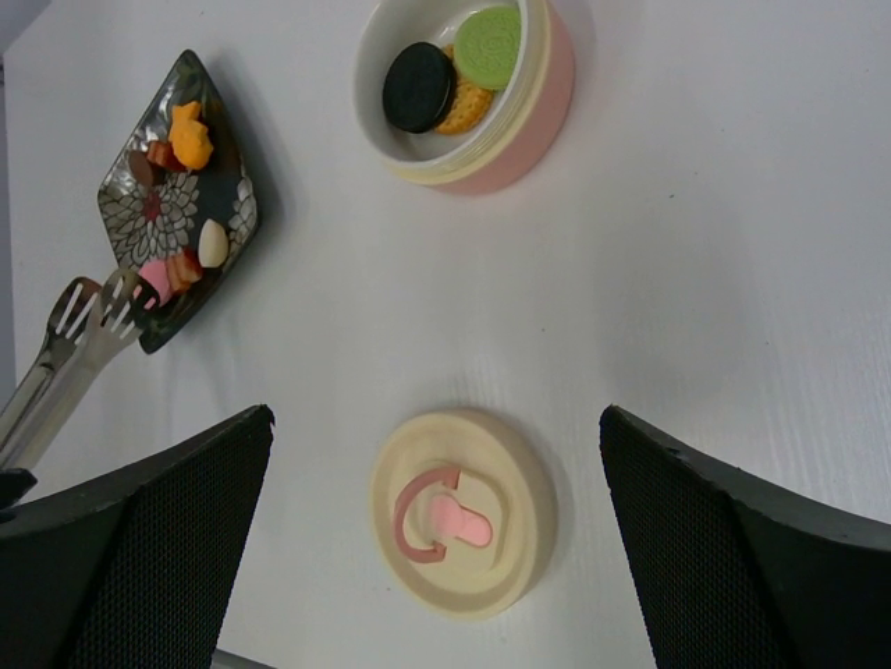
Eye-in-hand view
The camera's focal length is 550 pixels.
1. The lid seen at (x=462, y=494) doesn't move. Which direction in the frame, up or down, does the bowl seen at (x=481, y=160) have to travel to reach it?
down
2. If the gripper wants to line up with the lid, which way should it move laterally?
right
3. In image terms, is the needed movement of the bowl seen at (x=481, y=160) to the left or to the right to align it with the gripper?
left
